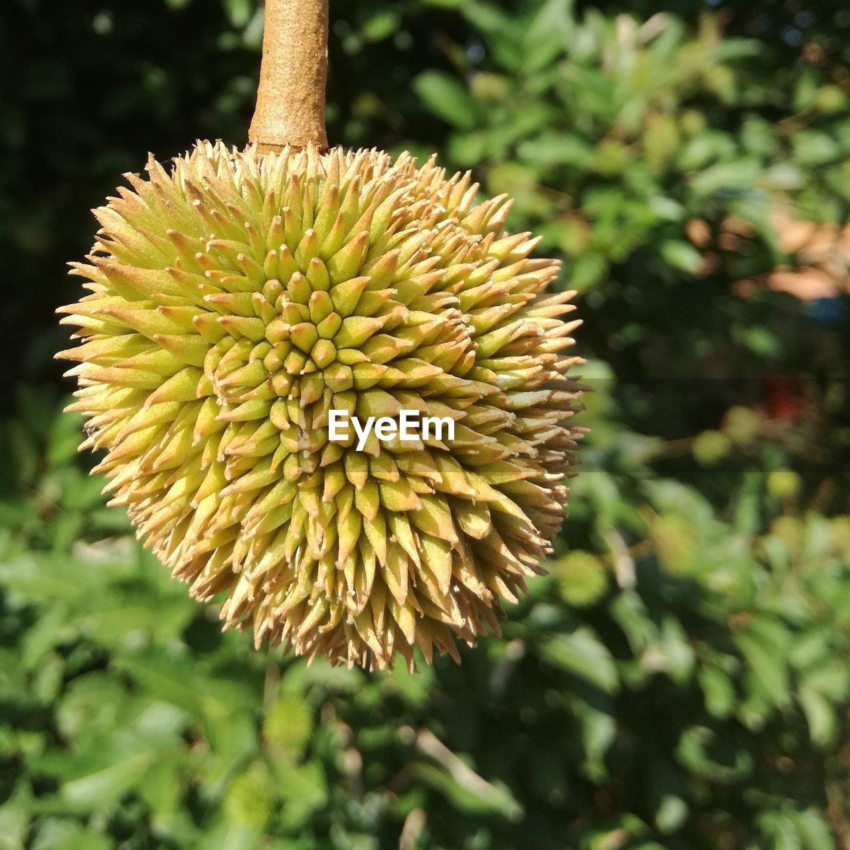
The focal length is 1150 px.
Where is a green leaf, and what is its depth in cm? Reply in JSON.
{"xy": [583, 658], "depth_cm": 77.3}
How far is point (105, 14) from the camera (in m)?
0.821
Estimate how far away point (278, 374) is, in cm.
45.1
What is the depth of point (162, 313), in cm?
44.4
